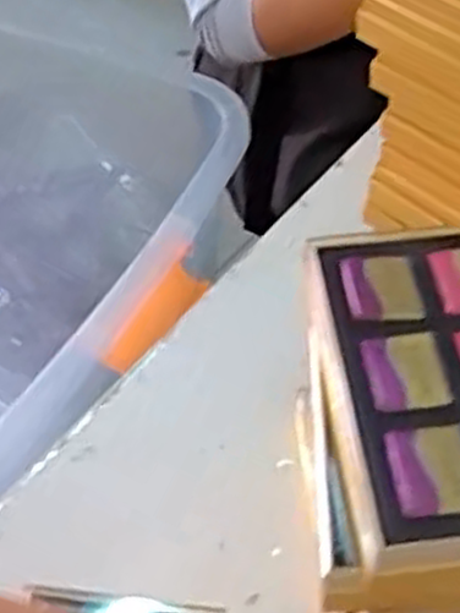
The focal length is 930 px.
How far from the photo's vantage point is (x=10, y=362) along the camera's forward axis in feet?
2.974

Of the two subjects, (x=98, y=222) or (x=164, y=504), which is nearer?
(x=164, y=504)

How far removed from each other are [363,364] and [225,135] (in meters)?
0.525

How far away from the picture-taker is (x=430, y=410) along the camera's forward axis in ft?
1.260

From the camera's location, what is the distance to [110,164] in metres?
0.951

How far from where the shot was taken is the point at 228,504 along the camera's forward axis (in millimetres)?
556

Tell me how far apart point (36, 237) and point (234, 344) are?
37.2cm

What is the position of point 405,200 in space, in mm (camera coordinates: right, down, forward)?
(118, -71, 620)

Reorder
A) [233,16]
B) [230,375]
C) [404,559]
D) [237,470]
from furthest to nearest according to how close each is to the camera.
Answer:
[233,16], [230,375], [237,470], [404,559]

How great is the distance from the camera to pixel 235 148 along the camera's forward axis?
35.11 inches

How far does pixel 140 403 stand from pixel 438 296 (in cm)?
25.2

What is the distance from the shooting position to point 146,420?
608mm

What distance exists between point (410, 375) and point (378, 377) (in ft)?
0.047

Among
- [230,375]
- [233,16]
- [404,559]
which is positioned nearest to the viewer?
[404,559]

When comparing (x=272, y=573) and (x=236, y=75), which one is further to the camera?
(x=236, y=75)

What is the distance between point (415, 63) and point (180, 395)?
260mm

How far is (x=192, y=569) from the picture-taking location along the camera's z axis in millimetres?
530

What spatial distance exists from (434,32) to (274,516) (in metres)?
0.288

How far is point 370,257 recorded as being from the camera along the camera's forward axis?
0.443 metres

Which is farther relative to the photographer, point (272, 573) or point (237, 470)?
point (237, 470)

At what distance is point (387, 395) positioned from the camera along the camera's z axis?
0.391 m

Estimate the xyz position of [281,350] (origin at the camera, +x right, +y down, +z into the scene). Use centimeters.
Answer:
(3.6, 3.0, 63.4)

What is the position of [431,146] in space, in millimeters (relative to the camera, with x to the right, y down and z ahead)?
(124, -99, 567)
